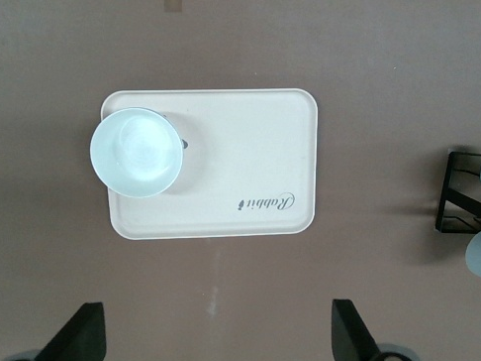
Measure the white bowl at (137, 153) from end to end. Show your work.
Real span ≈ 12.0 cm
Endpoints: (90, 153), (182, 153)
Span in the image = 182 − 90 = 92 px
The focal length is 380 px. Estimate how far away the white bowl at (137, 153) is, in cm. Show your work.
Distance = focal length × real span / span in the image = 380 × 12.0 / 92 = 49.6 cm
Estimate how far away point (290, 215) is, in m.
0.596
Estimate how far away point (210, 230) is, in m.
0.592
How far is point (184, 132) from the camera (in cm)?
55.6
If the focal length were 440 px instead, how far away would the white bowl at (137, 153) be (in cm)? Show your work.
Distance = focal length × real span / span in the image = 440 × 12.0 / 92 = 57.4 cm
